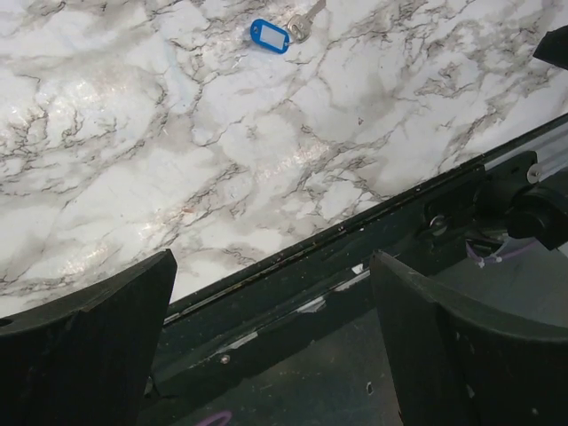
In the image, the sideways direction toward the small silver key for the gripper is right.
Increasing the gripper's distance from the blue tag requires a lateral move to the right.
